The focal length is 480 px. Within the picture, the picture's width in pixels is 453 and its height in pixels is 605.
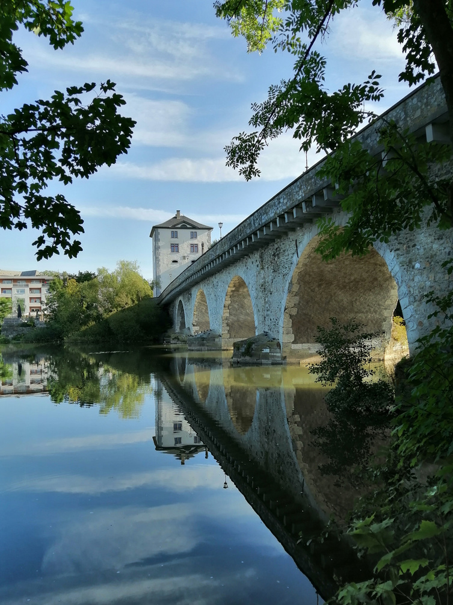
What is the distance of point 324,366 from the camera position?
7.05 m

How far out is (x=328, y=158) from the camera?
12.4 ft

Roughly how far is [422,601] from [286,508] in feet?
6.24

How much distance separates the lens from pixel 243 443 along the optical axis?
5639 millimetres

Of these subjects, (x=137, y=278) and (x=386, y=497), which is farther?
(x=137, y=278)

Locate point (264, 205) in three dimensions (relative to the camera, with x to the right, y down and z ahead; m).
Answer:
(1.08, -2.75, 13.59)

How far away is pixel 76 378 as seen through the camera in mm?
13489

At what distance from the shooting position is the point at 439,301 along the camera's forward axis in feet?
13.2

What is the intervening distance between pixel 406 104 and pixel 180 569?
6.87m

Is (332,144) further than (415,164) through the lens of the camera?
Yes

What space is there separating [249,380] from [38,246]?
799 centimetres

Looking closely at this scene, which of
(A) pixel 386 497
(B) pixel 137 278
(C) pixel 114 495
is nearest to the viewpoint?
(A) pixel 386 497

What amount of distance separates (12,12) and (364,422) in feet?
18.8

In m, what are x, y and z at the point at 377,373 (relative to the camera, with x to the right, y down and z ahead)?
(3.55, 1.67, 11.18)

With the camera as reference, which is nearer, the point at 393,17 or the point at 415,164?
the point at 415,164

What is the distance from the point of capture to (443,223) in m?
3.32

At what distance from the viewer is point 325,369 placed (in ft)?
23.1

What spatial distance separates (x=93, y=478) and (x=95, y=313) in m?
33.8

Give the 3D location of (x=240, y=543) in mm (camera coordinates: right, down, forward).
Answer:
(97, 1616, 3167)

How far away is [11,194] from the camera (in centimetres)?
353

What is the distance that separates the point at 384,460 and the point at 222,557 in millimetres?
2190

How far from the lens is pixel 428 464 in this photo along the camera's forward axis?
4.12 m

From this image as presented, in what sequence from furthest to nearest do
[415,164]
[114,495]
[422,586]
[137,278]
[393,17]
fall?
[137,278]
[393,17]
[114,495]
[415,164]
[422,586]
